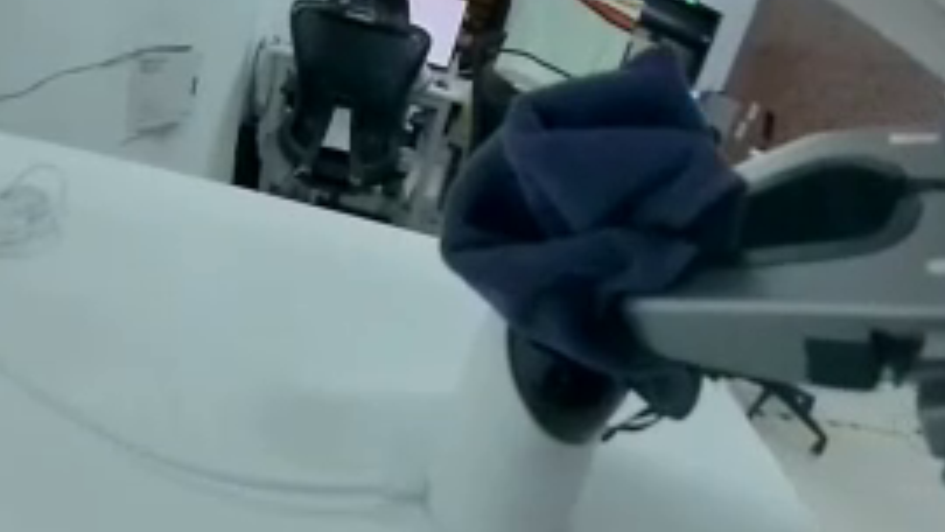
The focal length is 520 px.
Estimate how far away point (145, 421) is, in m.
0.21
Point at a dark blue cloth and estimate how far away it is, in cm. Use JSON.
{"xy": [582, 225], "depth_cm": 13.4}
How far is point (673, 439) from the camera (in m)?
0.35
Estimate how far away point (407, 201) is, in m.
2.44
